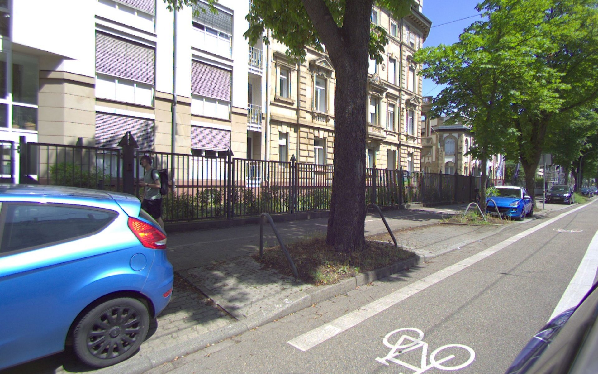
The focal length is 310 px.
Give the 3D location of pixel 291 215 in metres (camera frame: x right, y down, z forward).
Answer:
(-0.10, 1.05, 10.56)

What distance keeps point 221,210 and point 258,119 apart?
340 inches

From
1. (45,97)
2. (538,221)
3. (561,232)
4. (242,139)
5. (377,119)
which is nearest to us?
(561,232)

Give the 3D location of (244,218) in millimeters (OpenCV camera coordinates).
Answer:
(-1497, 1008, 9273)

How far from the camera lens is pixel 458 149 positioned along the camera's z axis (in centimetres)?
3827

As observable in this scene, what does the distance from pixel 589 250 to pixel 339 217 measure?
6.00 m

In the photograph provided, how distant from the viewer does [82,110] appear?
37.4ft

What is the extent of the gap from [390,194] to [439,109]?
476 centimetres

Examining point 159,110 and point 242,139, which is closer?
point 159,110

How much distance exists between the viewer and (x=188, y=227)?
8.06 m

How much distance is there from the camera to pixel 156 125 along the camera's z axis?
13.2m

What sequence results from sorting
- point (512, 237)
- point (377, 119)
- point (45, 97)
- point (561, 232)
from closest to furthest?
point (512, 237)
point (561, 232)
point (45, 97)
point (377, 119)

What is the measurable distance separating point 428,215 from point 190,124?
11.3 metres

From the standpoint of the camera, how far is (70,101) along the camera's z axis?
11.2m

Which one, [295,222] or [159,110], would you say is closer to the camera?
[295,222]

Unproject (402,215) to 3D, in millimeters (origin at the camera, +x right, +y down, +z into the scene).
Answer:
(4462, 1279, 12854)

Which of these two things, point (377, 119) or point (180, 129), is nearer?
point (180, 129)

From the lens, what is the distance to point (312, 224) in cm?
966

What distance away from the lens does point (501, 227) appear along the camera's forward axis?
10608 millimetres

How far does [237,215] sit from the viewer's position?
9.26 m

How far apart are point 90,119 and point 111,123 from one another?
0.71 m

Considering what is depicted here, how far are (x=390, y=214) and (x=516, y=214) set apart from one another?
5.53 meters

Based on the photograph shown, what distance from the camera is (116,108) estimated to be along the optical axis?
12.2 meters
